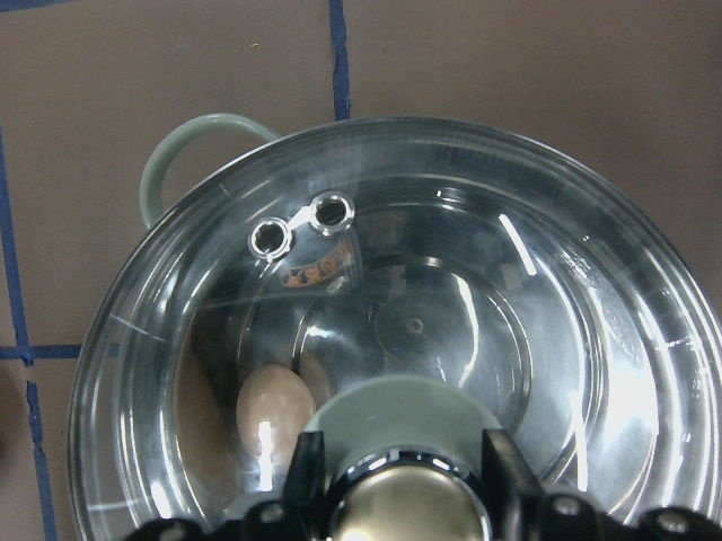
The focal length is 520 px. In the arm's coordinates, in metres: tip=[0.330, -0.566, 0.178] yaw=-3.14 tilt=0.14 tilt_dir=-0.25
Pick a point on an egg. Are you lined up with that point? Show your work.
Egg: at (274, 406)
Spot straight below the gripper: (403, 462)
Offset right in the image ≈ -0.072 m
Offset up in the image ≈ -0.016 m (measured in the arm's xy plane; from this camera angle, the point appears above the landing spot)
Image right, in the arm's axes = (cos(yaw), sin(yaw)) = (cos(-3.14), sin(-3.14)) = (-1.000, -0.002)
Image up, in the arm's axes = (-sin(yaw), cos(yaw)) = (0.002, -1.000)
Move = offset right × image right + offset up × image up = -0.072 × (-1.000, -0.002) + (-0.016) × (0.002, -1.000) = (0.072, 0.016) m
Target = tip + move = (0.330, -0.566) + (0.072, 0.016) = (0.402, -0.550) m
Distance to move = √(0.072² + 0.016²) = 0.074 m
Lined up (within 0.02 m)? 0.074 ≥ 0.02, so no
